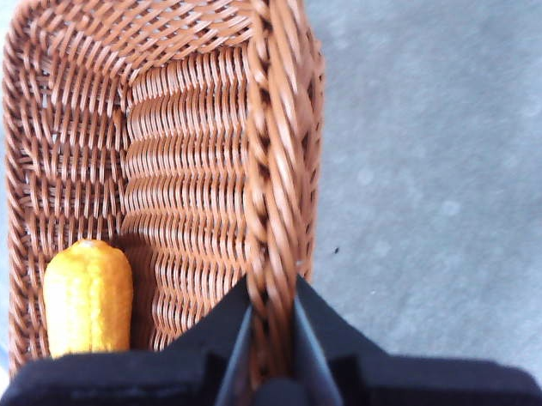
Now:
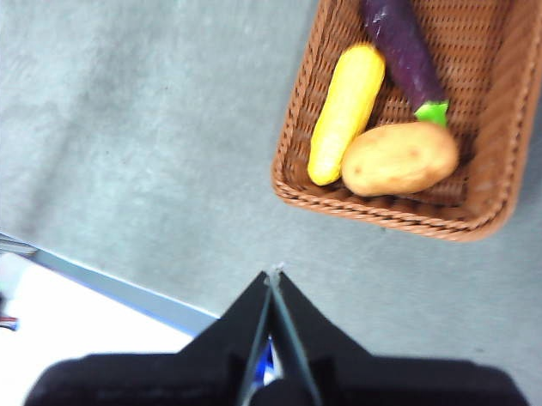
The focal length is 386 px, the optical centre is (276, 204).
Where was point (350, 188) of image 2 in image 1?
out of view
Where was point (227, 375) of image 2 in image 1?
on the gripper
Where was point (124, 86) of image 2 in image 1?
hidden
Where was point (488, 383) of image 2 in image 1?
on the gripper
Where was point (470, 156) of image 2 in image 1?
out of view
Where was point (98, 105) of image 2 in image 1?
hidden
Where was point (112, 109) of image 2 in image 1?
hidden
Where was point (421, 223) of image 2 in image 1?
out of view
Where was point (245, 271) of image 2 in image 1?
out of view
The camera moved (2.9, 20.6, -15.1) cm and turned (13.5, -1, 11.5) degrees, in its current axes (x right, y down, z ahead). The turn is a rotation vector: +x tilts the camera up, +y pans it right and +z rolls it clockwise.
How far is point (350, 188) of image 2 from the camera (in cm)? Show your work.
In image 1: out of view, so can't triangulate
Depth ≈ 33.4 cm
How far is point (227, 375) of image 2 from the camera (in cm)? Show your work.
In image 1: it moves with the camera, so can't triangulate
Depth ≈ 5.4 cm
